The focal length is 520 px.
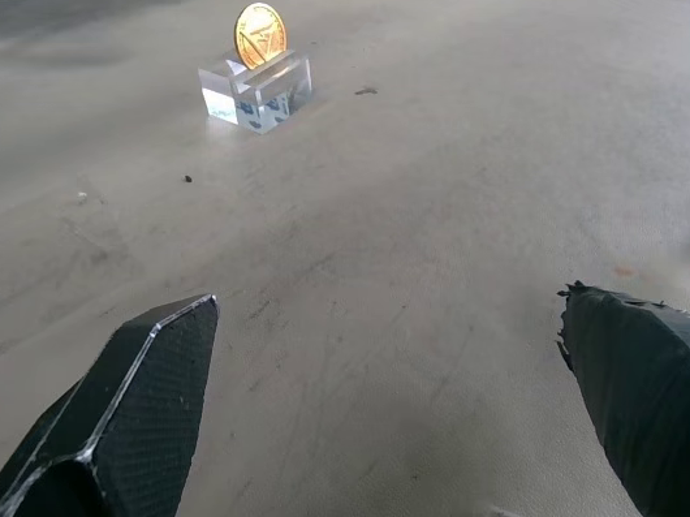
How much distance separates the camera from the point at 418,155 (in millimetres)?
172

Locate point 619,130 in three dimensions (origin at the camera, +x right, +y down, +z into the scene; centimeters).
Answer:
(9.7, -4.5, 18.2)

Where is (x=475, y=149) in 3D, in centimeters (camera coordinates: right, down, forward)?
(4.4, -3.7, 17.5)

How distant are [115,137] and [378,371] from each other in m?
0.13

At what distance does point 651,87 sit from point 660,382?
0.567 ft

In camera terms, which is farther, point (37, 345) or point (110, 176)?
point (110, 176)

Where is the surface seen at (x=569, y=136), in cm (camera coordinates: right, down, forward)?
(7.8, -4.3, 18.0)

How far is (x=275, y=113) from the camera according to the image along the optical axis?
191mm

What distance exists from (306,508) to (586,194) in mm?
123

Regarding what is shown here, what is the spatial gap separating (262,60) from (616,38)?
0.16 m

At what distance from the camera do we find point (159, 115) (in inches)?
7.63

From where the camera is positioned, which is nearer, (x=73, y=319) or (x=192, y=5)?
(x=73, y=319)

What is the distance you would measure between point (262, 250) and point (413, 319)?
0.155 ft

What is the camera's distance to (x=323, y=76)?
210 mm

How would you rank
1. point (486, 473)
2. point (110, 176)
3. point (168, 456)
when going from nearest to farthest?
point (168, 456)
point (486, 473)
point (110, 176)

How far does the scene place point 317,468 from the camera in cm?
9.9

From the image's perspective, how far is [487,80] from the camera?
20.7cm

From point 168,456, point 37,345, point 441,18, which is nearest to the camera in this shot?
point 168,456

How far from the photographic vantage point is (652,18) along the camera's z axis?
0.25 metres

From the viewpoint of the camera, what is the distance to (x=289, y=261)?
0.14 metres

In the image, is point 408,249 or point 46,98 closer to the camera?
point 408,249

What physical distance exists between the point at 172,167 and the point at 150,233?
3.3 cm

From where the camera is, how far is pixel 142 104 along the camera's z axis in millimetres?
199
